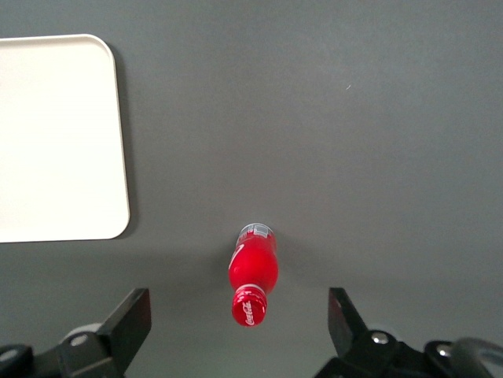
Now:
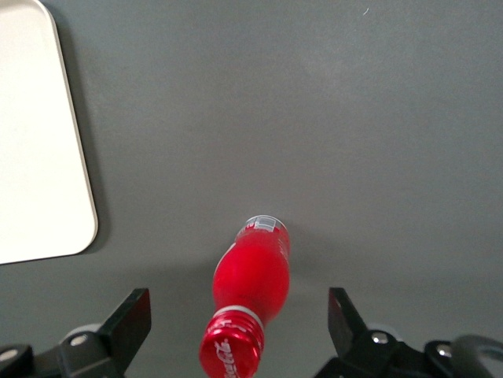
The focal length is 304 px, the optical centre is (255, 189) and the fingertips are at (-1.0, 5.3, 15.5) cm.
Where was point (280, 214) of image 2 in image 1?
[271, 223]
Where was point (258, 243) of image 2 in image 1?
[260, 247]
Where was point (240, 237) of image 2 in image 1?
[245, 240]
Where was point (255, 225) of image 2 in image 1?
[254, 232]
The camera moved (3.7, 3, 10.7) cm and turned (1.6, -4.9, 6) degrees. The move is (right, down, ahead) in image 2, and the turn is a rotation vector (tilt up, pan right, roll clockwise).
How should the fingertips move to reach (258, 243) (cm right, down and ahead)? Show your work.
Match in image 1: (260, 247)
Lens distortion: small
Without the rotation = (260, 247) rotated by (-1.6, 4.9, -6) degrees = (293, 254)
Disparity in x = 293 - 258 = 35 px
Pixels from centre = 293 - 255 = 38 px
Depth = (focal length * move right - pixels from centre * move ahead) / disparity = (304 * 3.7 - 38 * 10.7) / 35 = (1124.8 - 406.6) / 35 = 718.2 / 35 = 20.5 cm
Right of the camera = (x - centre x) * depth / focal length = (258 - 255) * 20.5 / 304 = 0.2 cm
Down from the camera = (y - centre y) * depth / focal length = (243 - 189) * 20.5 / 304 = 3.6 cm
From the fingertips = (right, down, depth) - fingertips = (0.2, 3.6, 20.5) - (-1.0, 5.3, 15.5) = (1.2, -1.7, 5.0) cm
Would the fingertips close on that exact spot? no
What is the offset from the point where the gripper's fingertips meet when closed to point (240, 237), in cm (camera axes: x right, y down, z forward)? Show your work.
Match in image 1: (245, 240)
Lens distortion: small
Without the rotation = (245, 240) rotated by (-1.6, 4.9, -6) degrees = (277, 248)
Disparity in x = 277 - 240 = 37 px
Pixels from centre = 277 - 255 = 22 px
Depth = (focal length * move right - pixels from centre * move ahead) / disparity = (304 * 3.7 - 22 * 10.7) / 37 = (1124.8 - 235.4) / 37 = 889.4 / 37 = 24.0 cm
Right of the camera = (x - centre x) * depth / focal length = (240 - 255) * 24.0 / 304 = -1.2 cm
Down from the camera = (y - centre y) * depth / focal length = (237 - 189) * 24.0 / 304 = 3.8 cm
From the fingertips = (right, down, depth) - fingertips = (-1.2, 3.8, 24.0) - (-1.0, 5.3, 15.5) = (-0.2, -1.5, 8.5) cm
Would the fingertips close on that exact spot? no
